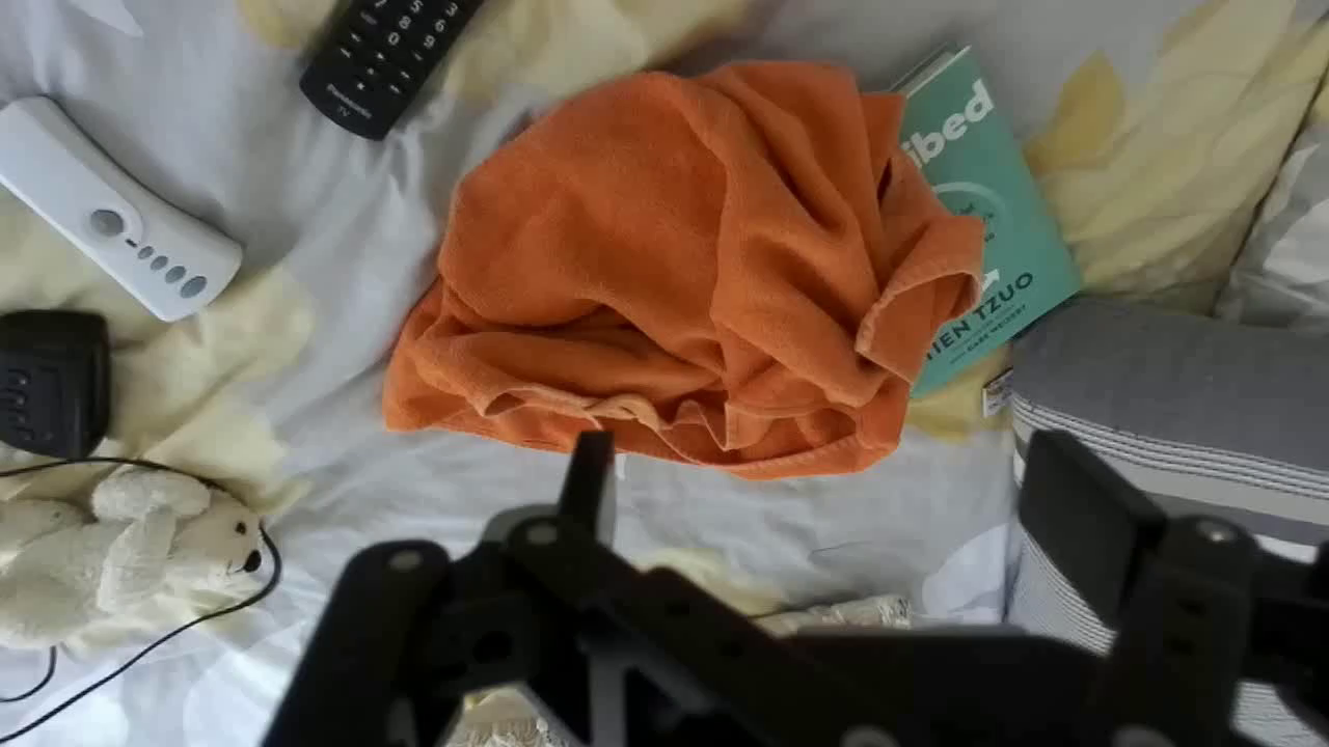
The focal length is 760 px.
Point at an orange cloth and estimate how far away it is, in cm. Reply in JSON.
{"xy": [643, 239], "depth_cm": 43.5}
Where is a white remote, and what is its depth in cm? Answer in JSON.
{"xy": [116, 211], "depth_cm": 41.6}
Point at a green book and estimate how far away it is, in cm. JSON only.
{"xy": [1001, 228], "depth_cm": 54.7}
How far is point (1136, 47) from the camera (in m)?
0.518
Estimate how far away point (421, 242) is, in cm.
46.7
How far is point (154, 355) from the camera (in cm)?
48.9
